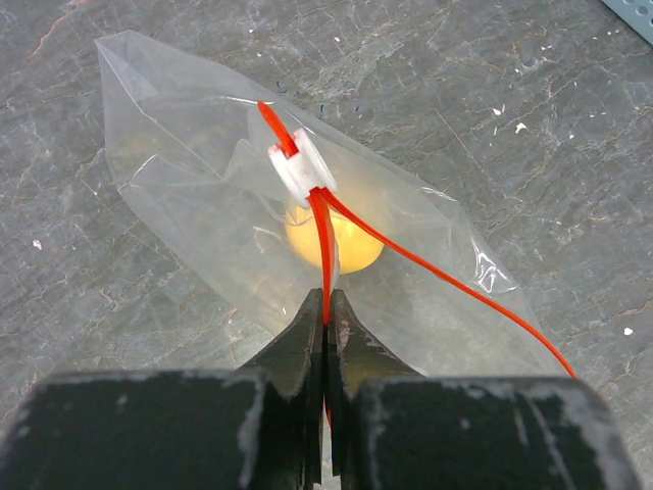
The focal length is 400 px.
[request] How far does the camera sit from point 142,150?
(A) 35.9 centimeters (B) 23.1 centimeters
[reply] (A)
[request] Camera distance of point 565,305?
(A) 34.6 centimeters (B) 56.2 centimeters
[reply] (A)
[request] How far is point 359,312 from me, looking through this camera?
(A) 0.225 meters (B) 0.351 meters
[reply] (B)
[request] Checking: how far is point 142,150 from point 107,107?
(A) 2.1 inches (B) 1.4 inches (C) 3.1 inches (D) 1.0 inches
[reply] (A)
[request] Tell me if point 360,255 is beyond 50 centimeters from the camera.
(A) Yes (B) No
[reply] (B)
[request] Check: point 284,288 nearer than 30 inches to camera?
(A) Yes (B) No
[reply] (A)
